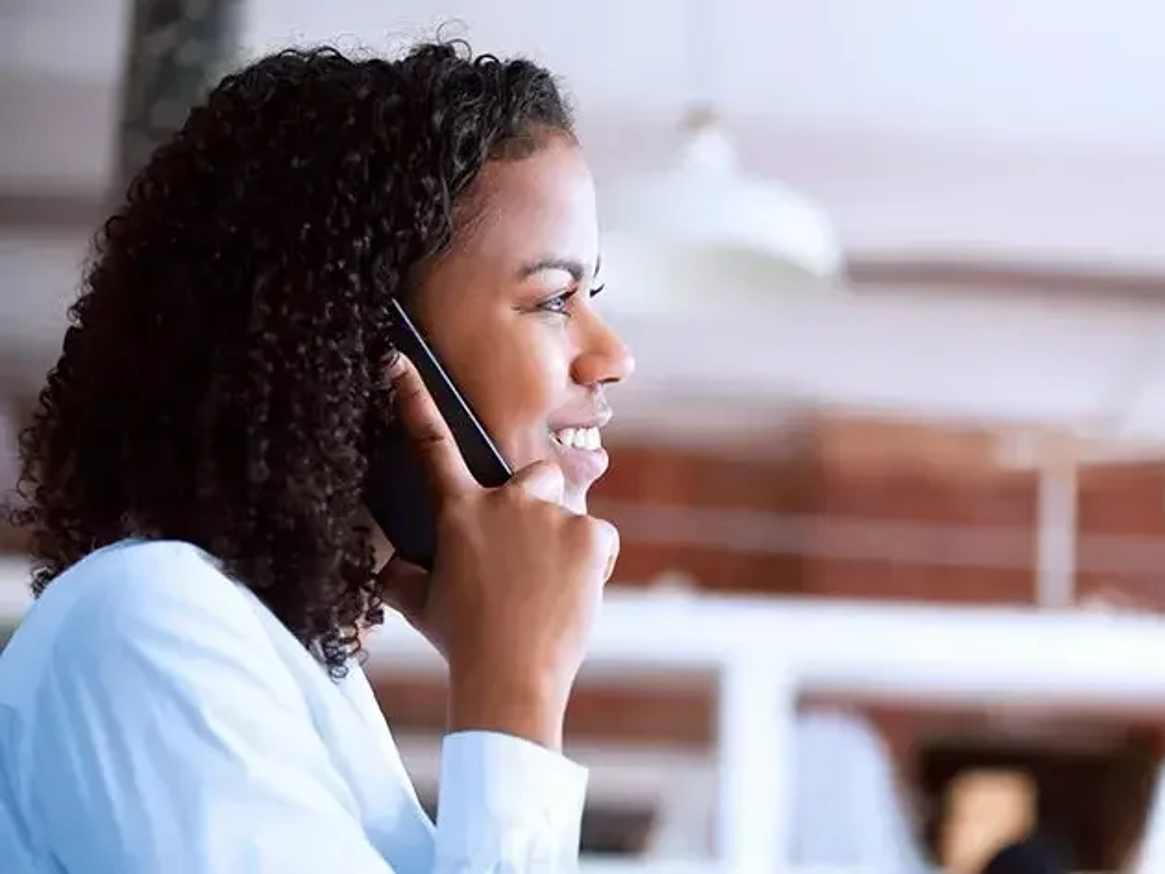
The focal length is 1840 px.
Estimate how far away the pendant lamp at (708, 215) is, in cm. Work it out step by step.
Edges: (603, 234), (838, 236)
True size: about 32.1 cm
Apparent size = sqrt((838 - 603)^2 + (236 - 234)^2) = 235 px
Depth = focal length * true size / apparent size = 1840 * 32.1 / 235 = 251.3 cm
